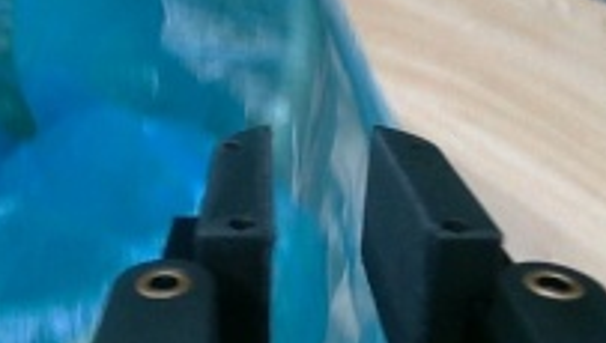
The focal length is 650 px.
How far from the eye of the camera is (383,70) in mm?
427

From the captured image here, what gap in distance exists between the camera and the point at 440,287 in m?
0.078

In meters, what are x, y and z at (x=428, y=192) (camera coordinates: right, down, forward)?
(0.016, 0.003, 0.087)

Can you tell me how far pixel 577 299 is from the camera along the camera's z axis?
69 millimetres

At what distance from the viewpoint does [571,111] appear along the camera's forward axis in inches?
15.17

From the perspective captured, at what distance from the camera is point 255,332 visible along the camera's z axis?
0.075m

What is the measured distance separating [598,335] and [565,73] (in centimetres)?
37.4

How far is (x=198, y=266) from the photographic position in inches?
2.82

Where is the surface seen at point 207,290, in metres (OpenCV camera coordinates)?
(-0.010, 0.012, 0.068)

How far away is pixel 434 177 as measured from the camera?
92mm

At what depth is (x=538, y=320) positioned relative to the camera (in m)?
0.065

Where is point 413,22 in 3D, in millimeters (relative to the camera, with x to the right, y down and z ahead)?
(76, -104, 454)

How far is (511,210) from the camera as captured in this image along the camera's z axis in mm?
349
